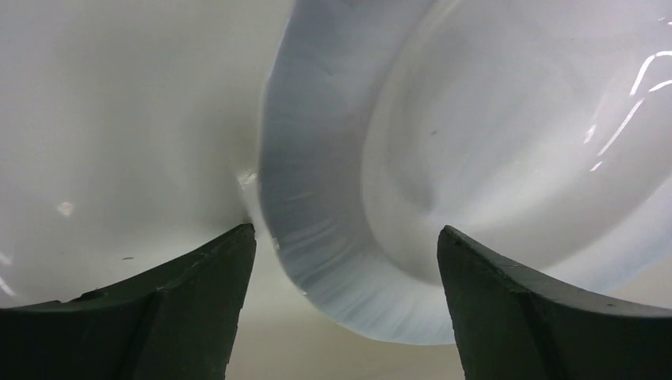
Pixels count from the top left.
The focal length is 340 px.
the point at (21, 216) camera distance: 5 inches
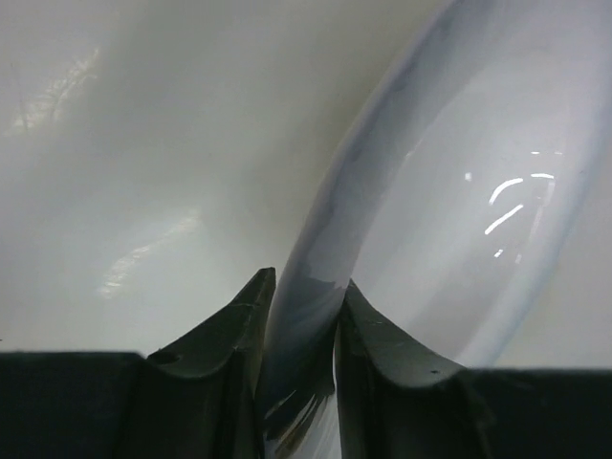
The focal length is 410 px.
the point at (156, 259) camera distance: 7 inches
